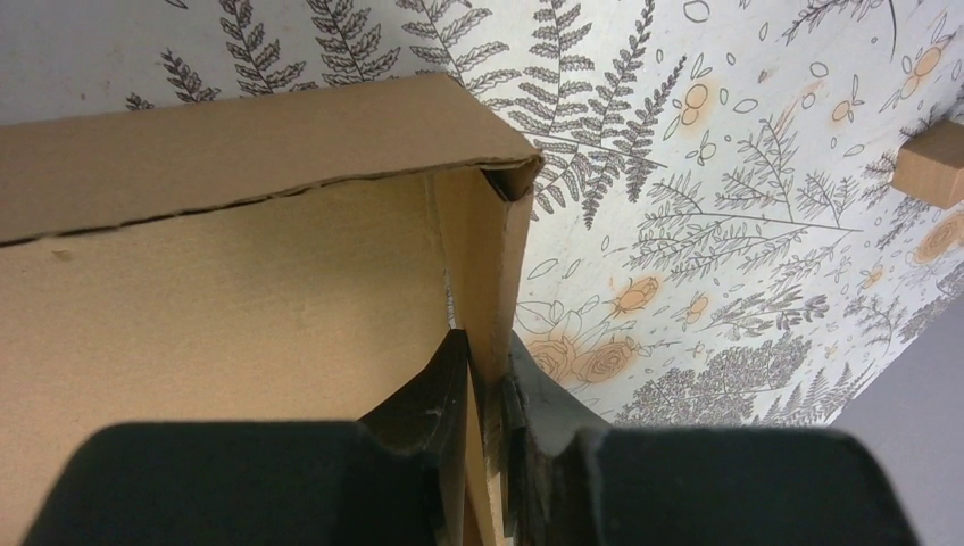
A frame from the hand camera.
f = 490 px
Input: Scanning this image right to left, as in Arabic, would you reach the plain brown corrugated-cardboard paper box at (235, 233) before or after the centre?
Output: after
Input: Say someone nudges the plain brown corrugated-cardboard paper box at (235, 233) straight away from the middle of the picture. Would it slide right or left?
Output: left
